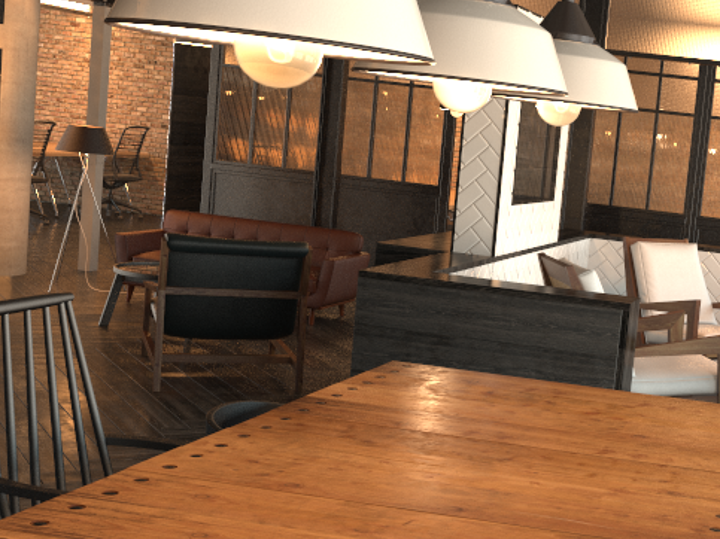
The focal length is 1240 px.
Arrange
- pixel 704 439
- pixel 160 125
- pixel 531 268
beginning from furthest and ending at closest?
pixel 160 125 → pixel 531 268 → pixel 704 439

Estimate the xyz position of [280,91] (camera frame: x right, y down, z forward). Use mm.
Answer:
(-628, -1536, 11348)

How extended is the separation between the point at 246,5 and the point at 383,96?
9.71 m

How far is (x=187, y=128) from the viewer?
16369 millimetres

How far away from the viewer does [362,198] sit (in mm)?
11139

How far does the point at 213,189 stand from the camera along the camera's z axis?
38.3 ft

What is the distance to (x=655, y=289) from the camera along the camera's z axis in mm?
7376

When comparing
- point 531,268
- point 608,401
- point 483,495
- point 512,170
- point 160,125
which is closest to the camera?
point 483,495

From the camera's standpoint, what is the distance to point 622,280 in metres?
8.50

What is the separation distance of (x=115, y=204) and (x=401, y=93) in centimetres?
536

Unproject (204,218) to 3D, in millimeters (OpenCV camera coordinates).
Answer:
(-1060, -373, 9724)

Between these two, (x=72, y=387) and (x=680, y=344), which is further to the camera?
(x=680, y=344)

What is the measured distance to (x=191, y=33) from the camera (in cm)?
167

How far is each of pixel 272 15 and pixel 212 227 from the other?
838 cm

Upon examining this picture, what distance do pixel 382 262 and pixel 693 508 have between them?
442 cm

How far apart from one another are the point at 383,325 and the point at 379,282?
185 mm

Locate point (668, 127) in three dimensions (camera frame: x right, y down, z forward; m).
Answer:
(2.49, -1.19, 10.05)

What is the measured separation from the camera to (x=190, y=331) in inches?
270

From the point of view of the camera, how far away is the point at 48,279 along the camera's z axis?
10.3 m

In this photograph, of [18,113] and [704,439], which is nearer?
[704,439]

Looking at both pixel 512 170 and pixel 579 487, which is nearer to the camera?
pixel 579 487

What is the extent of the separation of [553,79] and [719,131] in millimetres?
8300

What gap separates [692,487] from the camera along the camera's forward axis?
2498mm
